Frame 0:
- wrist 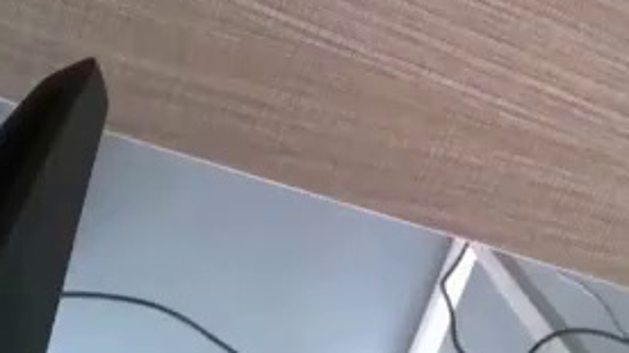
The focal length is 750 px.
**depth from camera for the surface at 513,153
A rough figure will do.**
0.31 meters

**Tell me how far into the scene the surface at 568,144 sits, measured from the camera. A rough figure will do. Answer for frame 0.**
0.31 meters

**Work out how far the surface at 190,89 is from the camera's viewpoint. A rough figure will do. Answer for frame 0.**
0.27 meters

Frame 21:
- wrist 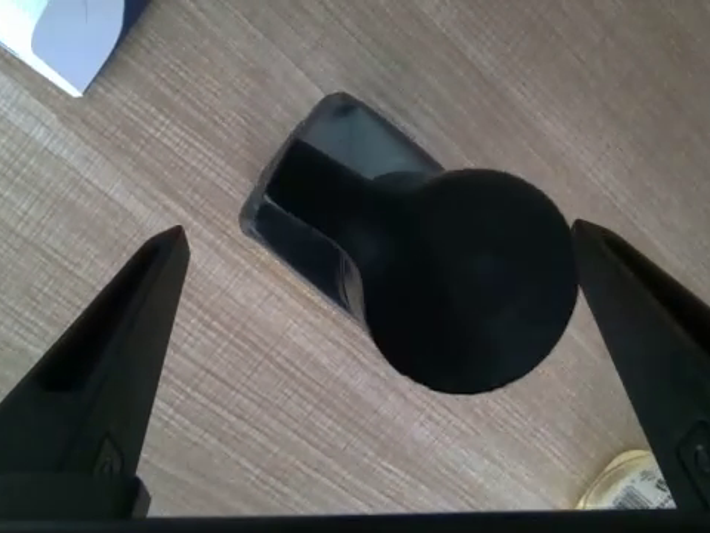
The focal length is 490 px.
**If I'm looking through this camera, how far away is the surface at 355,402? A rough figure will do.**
0.20 meters

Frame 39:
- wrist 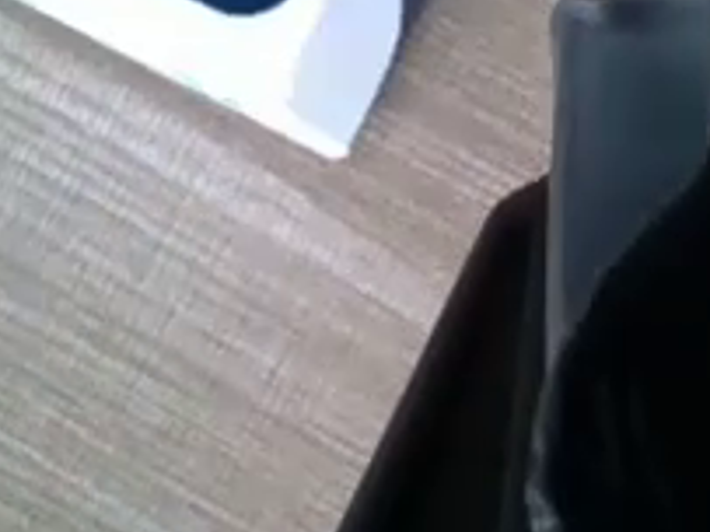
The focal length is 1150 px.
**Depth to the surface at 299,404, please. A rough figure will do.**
0.23 meters

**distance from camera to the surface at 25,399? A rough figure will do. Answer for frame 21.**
0.07 meters

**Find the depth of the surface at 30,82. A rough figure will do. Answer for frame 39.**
0.24 meters

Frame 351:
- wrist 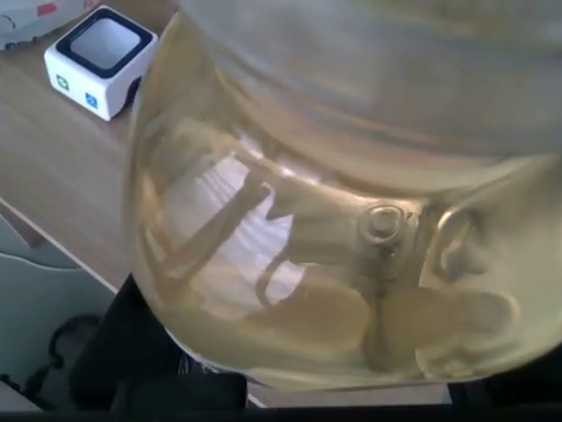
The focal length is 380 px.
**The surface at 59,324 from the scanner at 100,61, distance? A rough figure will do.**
0.79 meters

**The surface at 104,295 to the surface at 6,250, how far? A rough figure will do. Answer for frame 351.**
0.30 meters

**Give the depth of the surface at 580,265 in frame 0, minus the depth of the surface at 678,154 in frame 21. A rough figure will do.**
0.12 meters

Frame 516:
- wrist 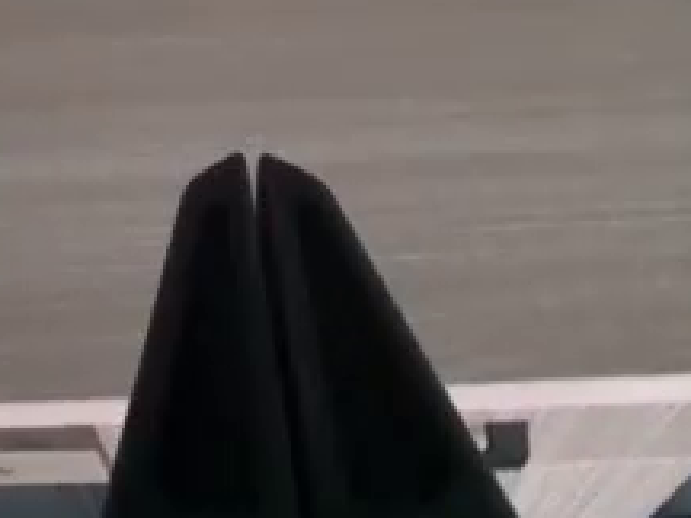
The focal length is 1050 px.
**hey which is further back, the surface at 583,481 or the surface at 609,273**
The surface at 583,481

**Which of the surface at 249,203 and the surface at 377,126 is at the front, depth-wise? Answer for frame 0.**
The surface at 377,126

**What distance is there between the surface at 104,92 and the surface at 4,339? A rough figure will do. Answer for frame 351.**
0.82 meters

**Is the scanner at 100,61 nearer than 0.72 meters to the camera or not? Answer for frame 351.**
Yes

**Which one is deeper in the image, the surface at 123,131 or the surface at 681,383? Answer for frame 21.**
The surface at 123,131

